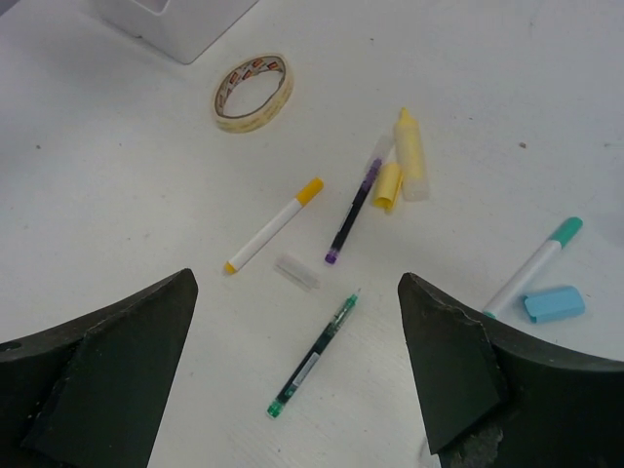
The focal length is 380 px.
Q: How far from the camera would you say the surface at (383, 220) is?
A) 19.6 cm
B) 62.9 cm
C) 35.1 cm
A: C) 35.1 cm
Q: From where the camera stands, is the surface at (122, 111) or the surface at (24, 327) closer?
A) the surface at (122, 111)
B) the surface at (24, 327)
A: B) the surface at (24, 327)
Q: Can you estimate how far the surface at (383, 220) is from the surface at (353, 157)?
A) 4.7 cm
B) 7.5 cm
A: B) 7.5 cm
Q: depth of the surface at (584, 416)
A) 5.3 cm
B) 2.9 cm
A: A) 5.3 cm
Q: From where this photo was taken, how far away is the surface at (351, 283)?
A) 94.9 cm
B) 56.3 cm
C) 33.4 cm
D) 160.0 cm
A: C) 33.4 cm
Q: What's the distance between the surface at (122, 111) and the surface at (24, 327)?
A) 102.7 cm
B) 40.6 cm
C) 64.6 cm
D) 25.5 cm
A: D) 25.5 cm
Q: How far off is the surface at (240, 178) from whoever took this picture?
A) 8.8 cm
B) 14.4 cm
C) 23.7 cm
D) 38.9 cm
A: D) 38.9 cm
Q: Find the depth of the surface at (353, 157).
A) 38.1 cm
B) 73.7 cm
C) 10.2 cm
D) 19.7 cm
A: A) 38.1 cm
